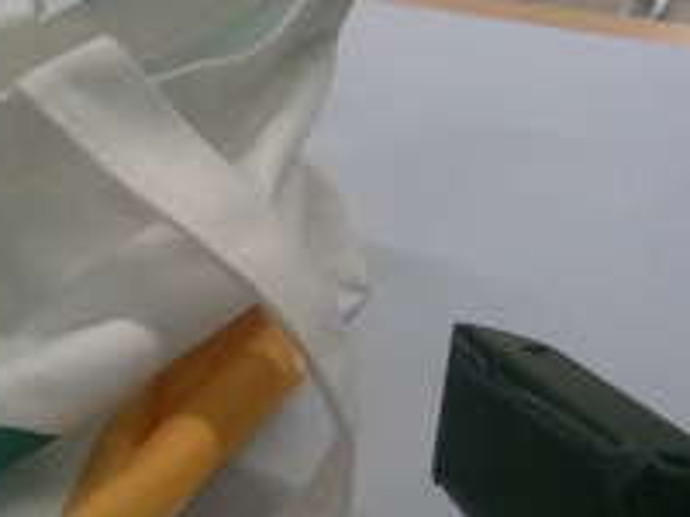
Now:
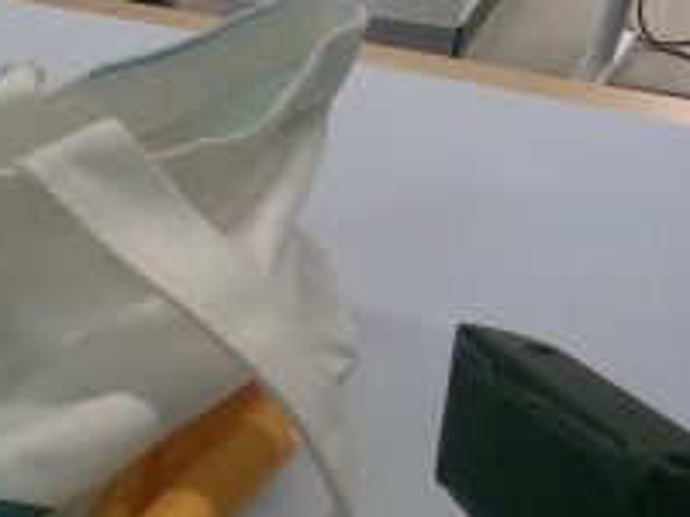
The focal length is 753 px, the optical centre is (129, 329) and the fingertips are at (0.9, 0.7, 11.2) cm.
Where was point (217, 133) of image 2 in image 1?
[217, 55]
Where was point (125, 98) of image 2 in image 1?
[125, 24]
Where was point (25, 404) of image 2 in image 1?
[28, 338]
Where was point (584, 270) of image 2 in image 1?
[607, 203]
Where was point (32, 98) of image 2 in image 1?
[29, 23]
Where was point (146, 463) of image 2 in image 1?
[151, 387]
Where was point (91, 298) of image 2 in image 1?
[94, 230]
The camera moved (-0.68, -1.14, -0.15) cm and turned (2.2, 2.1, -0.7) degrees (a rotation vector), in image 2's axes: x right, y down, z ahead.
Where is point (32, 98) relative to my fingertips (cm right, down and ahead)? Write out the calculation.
Match in image 1: (29, 23)
Lens distortion: small
Without the rotation = (29, 23) rotated by (-2.2, -2.1, 0.7) degrees = (6, 53)
Disparity in y = 53 - 98 = -45 px
Pixels from centre = 53 - 329 = -276 px
Depth = (focal length * move down - pixels from centre * move ahead) / disparity = (753 * (-1.14) - (-276) * (-0.15)) / (-45) = (-858.42 - 41.4) / (-45) = -899.82 / (-45) = 20.0 cm
Right of the camera = (x - centre x) * depth / focal length = (32 - 129) * 20.0 / 753 = -2.6 cm
Down from the camera = (y - centre y) * depth / focal length = (98 - 329) * 20.0 / 753 = -6.1 cm
Offset = (right, down, depth) - fingertips = (-2.6, -6.1, 20.0) - (0.9, 0.7, 11.2) = (-3.5, -6.8, 8.8) cm
Would the fingertips close on that exact spot? no
